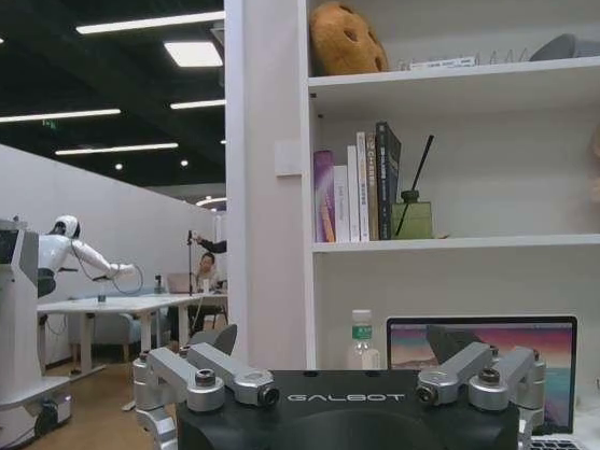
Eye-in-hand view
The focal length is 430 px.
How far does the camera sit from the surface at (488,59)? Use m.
1.07 m

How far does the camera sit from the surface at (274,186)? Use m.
1.14 m

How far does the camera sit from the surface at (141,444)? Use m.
2.46 m

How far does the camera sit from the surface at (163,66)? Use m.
6.16 m

